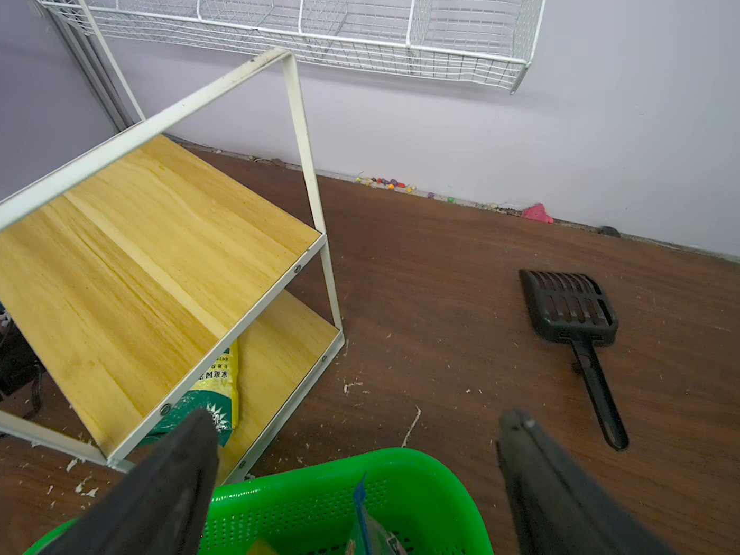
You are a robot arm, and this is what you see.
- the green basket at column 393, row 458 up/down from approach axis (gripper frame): 21.1 cm down
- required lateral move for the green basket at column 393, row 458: right
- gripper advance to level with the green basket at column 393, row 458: 12.9 cm
